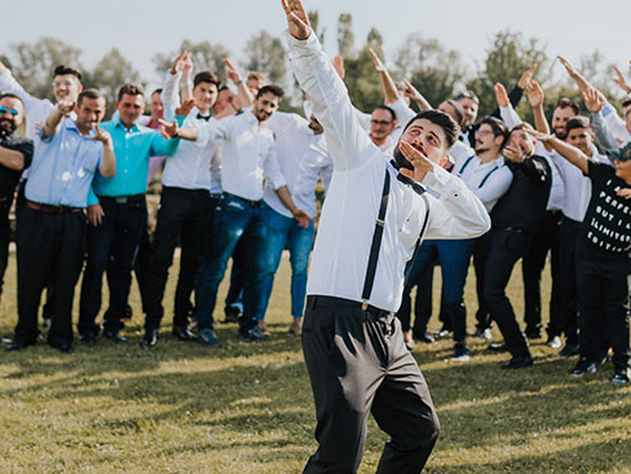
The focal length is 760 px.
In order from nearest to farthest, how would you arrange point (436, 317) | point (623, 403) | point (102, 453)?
point (102, 453), point (623, 403), point (436, 317)

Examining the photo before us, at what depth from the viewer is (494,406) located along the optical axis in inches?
249

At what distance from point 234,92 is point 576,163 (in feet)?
12.9

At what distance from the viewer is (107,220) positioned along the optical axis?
8175 mm

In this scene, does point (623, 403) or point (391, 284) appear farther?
point (623, 403)

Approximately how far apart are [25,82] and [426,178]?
254ft

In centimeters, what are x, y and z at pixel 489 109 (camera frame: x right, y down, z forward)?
(776, -569, 3324)

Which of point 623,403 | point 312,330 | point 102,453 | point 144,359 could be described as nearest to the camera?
point 312,330

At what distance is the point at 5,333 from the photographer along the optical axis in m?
8.90

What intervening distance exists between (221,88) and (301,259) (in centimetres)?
215

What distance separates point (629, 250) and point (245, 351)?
403 cm

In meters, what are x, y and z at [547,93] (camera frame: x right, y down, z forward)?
(11.38, -7.01, 36.21)

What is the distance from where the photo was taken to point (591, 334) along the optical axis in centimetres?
729

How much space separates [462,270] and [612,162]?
6.13ft

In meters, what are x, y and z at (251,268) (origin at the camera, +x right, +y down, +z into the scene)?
(-0.71, 0.35, 8.81)

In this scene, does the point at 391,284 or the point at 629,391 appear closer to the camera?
the point at 391,284

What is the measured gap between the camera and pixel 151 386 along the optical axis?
6827 millimetres

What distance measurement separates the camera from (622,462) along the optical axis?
5.10 meters

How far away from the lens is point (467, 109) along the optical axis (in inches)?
352

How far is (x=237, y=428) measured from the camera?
5776 mm

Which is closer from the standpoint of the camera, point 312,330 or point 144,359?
point 312,330

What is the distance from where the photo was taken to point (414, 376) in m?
3.77

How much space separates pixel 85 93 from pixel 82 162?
2.24 feet
